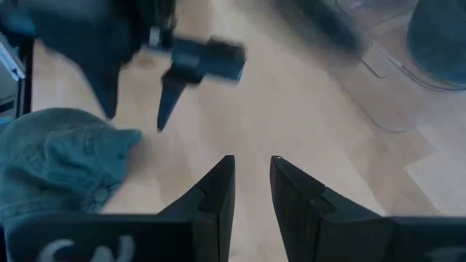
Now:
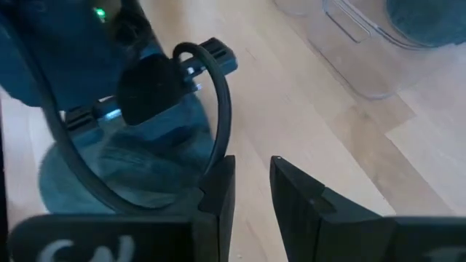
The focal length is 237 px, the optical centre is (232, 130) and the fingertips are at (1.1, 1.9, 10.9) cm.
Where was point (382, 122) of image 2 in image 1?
[401, 156]
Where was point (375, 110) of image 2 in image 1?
[394, 142]
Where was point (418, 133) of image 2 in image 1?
[437, 169]
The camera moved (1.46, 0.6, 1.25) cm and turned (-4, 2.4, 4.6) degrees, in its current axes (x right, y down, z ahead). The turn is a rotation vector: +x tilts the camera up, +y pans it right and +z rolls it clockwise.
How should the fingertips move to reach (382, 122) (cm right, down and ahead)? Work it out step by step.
In image 1: (401, 156)
Lens distortion: small
Corrected for the turn = (401, 156) rotated by (4, -2.4, -4.6) degrees = (387, 126)
Shift in x = 387 - 382 = 5 px, too small to triangulate
Depth ≈ 28.4 cm
Right of the camera ≈ 18.3 cm
Down from the camera ≈ -0.9 cm
From the fingertips = (right, down, depth) - fingertips = (18.3, -0.9, 28.4) - (1.1, 1.9, 10.9) = (17.2, -2.8, 17.5) cm
Between the fingers? no
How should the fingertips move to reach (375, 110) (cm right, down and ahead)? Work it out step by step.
In image 1: (394, 142)
Lens distortion: small
Corrected for the turn = (394, 142) rotated by (4, -2.4, -4.6) degrees = (380, 113)
Shift in x = 380 - 375 = 5 px, too small to triangulate
Depth ≈ 29.1 cm
Right of the camera ≈ 17.8 cm
Down from the camera ≈ -2.5 cm
From the fingertips = (right, down, depth) - fingertips = (17.8, -2.5, 29.1) - (1.1, 1.9, 10.9) = (16.7, -4.4, 18.2) cm
Between the fingers? no
